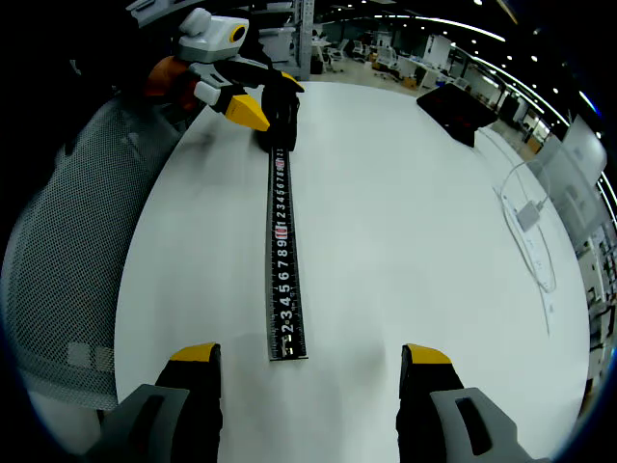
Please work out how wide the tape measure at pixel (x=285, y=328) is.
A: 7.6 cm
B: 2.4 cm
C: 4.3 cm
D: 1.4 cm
B

